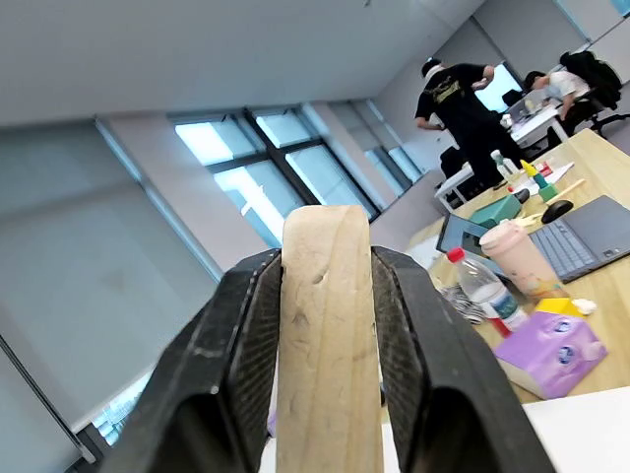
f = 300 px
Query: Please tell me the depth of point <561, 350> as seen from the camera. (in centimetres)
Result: 43.5
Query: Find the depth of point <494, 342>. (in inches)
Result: 24.2
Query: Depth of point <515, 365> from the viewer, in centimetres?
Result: 46.2
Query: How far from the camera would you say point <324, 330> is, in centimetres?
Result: 8.8
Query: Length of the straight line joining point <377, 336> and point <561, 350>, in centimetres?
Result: 49.8
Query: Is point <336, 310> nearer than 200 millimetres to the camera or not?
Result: Yep
